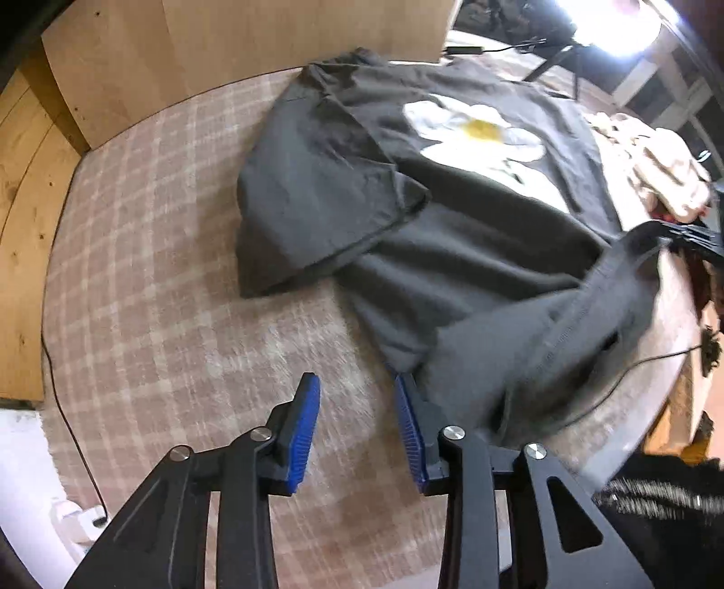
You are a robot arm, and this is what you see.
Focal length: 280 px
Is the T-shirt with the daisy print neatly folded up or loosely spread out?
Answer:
Loosely spread out
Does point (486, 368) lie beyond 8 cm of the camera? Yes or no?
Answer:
Yes.
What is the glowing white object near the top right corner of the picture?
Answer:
A bright light
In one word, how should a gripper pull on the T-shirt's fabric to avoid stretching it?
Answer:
Gently
